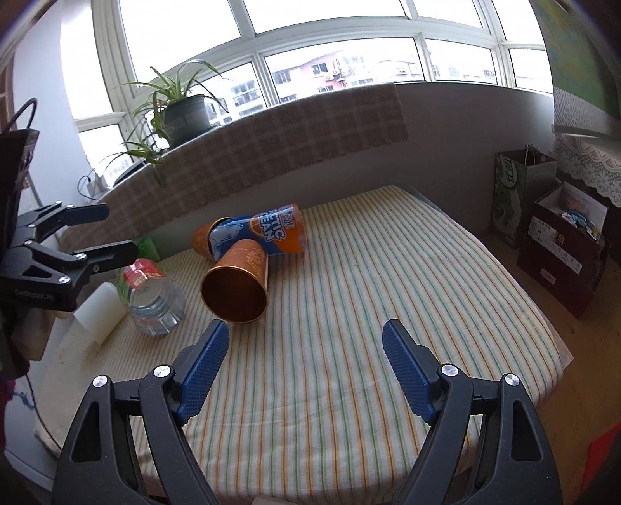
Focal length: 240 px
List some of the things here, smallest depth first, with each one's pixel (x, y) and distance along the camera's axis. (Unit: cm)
1. striped tablecloth: [306, 403], 15.8 cm
2. clear plastic bottle: [156, 304], 24.2 cm
3. brown paper cup: [235, 289], 26.0 cm
4. blue orange canister: [281, 230], 28.4 cm
5. brown paper cup: [200, 242], 32.7 cm
6. plaid cloth: [248, 151], 39.3 cm
7. potted green plant: [178, 118], 43.5 cm

